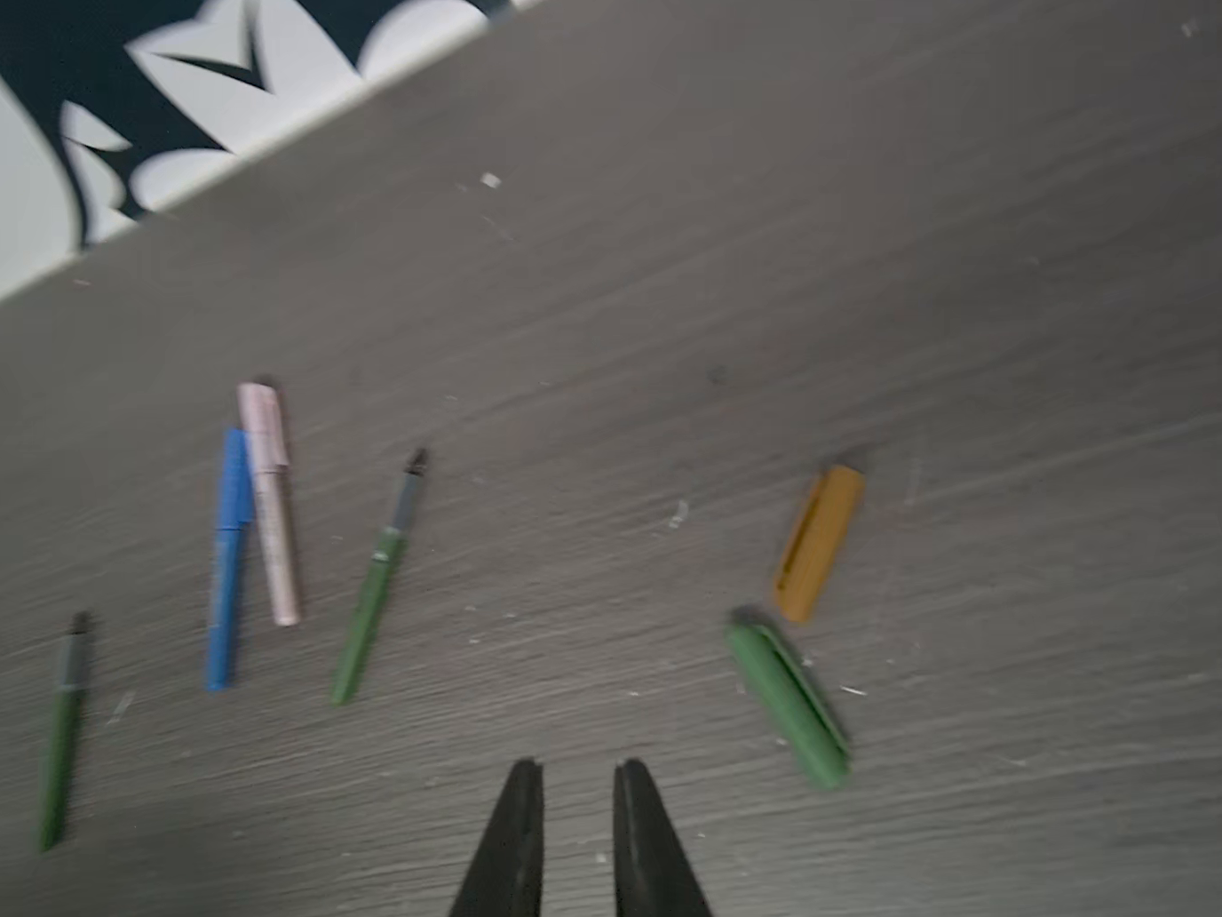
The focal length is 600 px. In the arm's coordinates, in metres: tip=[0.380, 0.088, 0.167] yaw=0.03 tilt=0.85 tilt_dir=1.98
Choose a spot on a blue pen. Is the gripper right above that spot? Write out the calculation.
Blue pen: at (238, 489)
Where the gripper would land: (747, 709)
Error right in the image ≈ -0.284 m
Error up in the image ≈ 0.103 m
Image right, in the arm's axes = (cos(yaw), sin(yaw)) = (cos(0.03), sin(0.03)) = (1.000, 0.030)
Image up, in the arm's axes = (-sin(yaw), cos(yaw)) = (-0.030, 1.000)
Move = error right × image right + error up × image up = -0.284 × (1.000, 0.030) + 0.103 × (-0.030, 1.000) = (-0.287, 0.094) m
Goal = tip + move = (0.380, 0.088) + (-0.287, 0.094) = (0.093, 0.182) m
Distance to move = √((-0.287)² + 0.094²) = 0.302 m
Lined up (within 0.02 m)? 0.302 ≥ 0.02, so no
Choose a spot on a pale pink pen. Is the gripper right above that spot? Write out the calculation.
Pale pink pen: at (261, 414)
Where the gripper would land: (747, 709)
Error right in the image ≈ -0.270 m
Error up in the image ≈ 0.143 m
Image right, in the arm's axes = (cos(yaw), sin(yaw)) = (cos(0.03), sin(0.03)) = (1.000, 0.030)
Image up, in the arm's axes = (-sin(yaw), cos(yaw)) = (-0.030, 1.000)
Move = error right × image right + error up × image up = -0.270 × (1.000, 0.030) + 0.143 × (-0.030, 1.000) = (-0.274, 0.135) m
Goal = tip + move = (0.380, 0.088) + (-0.274, 0.135) = (0.106, 0.223) m
Distance to move = √((-0.274)² + 0.135²) = 0.305 m
Lined up (within 0.02 m)? 0.305 ≥ 0.02, so no
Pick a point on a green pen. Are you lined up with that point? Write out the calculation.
Green pen: at (392, 540)
Where the gripper would land: (747, 709)
Error right in the image ≈ -0.169 m
Error up in the image ≈ 0.068 m
Image right, in the arm's axes = (cos(yaw), sin(yaw)) = (cos(0.03), sin(0.03)) = (1.000, 0.030)
Image up, in the arm's axes = (-sin(yaw), cos(yaw)) = (-0.030, 1.000)
Move = error right × image right + error up × image up = -0.169 × (1.000, 0.030) + 0.068 × (-0.030, 1.000) = (-0.171, 0.063) m
Goal = tip + move = (0.380, 0.088) + (-0.171, 0.063) = (0.209, 0.151) m
Distance to move = √((-0.171)² + 0.063²) = 0.182 m
Lined up (within 0.02 m)? 0.182 ≥ 0.02, so no
